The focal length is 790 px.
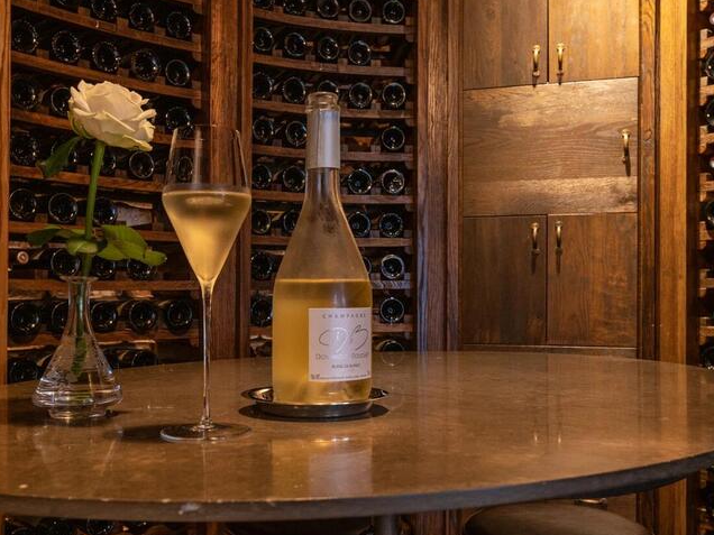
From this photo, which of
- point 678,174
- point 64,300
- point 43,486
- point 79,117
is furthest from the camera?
point 678,174

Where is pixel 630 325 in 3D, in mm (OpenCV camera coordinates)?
(1221, 263, 3587)

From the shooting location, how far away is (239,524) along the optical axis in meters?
1.61

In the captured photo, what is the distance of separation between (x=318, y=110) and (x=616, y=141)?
2940 millimetres

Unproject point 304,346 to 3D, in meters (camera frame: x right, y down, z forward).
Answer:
(-0.07, 0.10, 1.01)

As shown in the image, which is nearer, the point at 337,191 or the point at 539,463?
the point at 539,463

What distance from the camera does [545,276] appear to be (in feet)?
12.2

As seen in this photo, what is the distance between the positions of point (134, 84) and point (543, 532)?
236cm

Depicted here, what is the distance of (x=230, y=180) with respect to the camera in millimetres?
963

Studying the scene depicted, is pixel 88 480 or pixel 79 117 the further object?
pixel 79 117

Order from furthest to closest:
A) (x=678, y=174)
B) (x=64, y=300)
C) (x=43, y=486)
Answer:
(x=678, y=174) > (x=64, y=300) > (x=43, y=486)

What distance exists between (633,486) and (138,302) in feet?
8.46

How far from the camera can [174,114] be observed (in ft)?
10.9

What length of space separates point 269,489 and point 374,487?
9 centimetres

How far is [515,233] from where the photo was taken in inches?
149

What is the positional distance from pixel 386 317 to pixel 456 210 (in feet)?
2.02

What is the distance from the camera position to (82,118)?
3.47 feet

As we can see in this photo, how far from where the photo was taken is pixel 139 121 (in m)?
1.10

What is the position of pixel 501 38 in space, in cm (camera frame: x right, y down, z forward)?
(68, -109, 384)

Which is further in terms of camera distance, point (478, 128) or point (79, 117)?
point (478, 128)

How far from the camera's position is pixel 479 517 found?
1.69 meters

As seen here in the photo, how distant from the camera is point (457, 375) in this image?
1582mm

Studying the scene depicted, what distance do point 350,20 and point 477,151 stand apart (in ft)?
2.86
